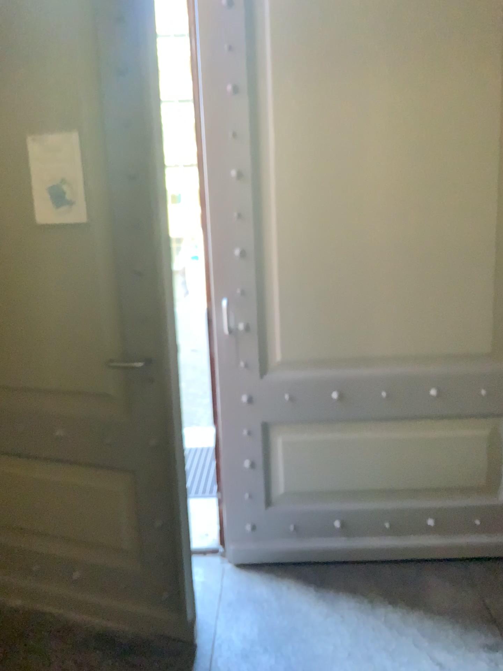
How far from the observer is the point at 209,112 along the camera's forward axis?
7.05 ft

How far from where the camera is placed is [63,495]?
218 cm

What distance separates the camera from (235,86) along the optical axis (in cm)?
214

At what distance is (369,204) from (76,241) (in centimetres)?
111

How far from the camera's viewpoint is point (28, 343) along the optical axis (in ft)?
6.91

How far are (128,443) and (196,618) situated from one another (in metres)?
0.75

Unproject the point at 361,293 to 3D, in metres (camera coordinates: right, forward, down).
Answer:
(0.45, 2.29, -0.14)

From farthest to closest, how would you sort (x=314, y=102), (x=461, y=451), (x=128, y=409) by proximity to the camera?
(x=461, y=451) > (x=314, y=102) > (x=128, y=409)

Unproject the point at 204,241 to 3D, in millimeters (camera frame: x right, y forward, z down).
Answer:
(-182, 2238, -343)

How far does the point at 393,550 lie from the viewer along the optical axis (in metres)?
2.46

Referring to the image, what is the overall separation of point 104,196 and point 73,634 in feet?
5.27

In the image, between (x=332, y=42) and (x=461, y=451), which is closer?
(x=332, y=42)

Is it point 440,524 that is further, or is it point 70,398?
point 440,524

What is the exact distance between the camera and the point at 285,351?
234cm

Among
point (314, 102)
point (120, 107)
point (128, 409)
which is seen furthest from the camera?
point (314, 102)

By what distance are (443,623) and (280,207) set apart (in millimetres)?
1673

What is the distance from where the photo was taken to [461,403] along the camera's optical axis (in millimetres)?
2352

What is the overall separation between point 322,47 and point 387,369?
1.27 m

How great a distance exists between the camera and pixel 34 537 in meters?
2.28

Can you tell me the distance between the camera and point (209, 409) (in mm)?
2420

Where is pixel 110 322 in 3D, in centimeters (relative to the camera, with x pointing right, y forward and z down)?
(-48, 195, -2)

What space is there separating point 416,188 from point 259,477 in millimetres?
1353
